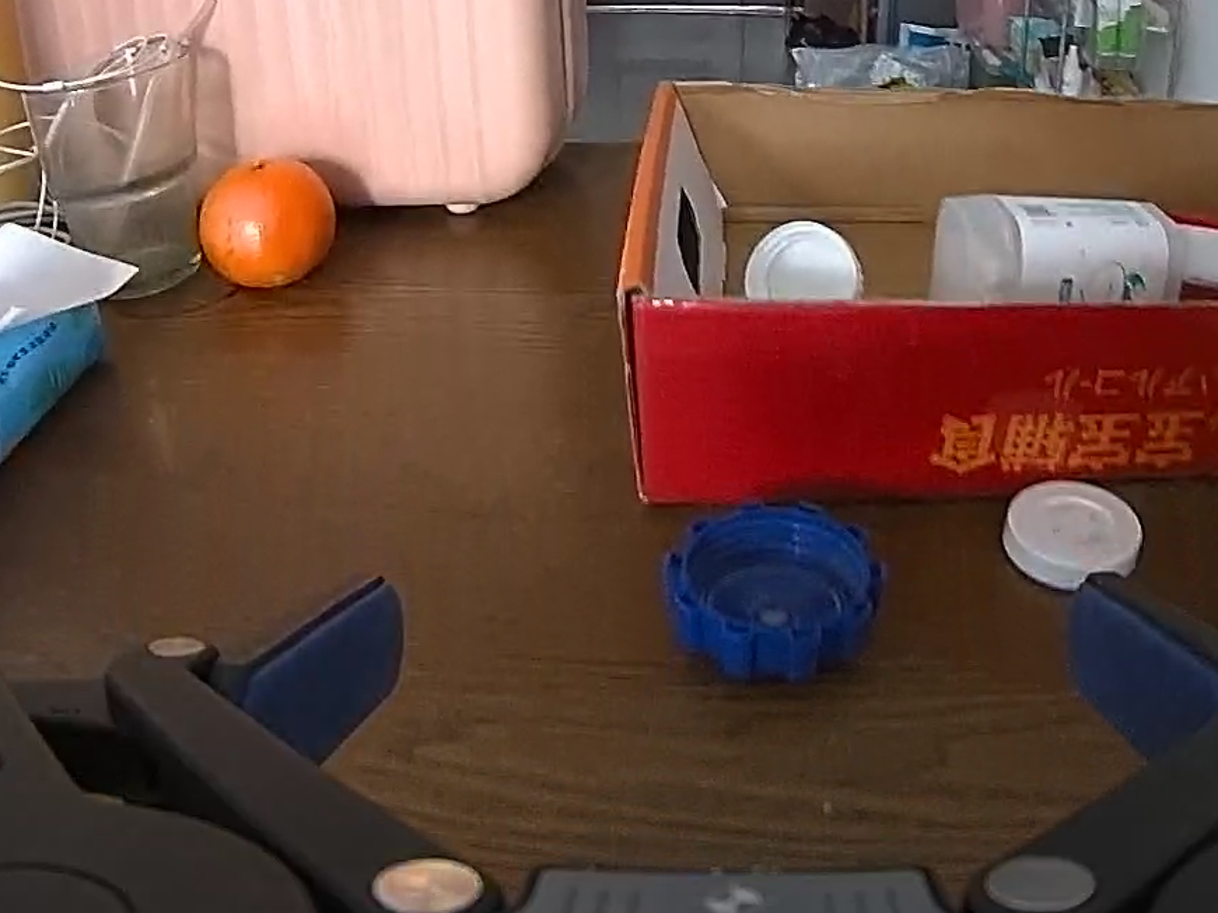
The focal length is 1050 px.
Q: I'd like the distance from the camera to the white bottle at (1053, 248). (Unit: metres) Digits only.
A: 0.340
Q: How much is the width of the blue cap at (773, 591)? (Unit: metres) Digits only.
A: 0.055
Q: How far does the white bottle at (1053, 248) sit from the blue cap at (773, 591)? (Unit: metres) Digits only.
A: 0.152
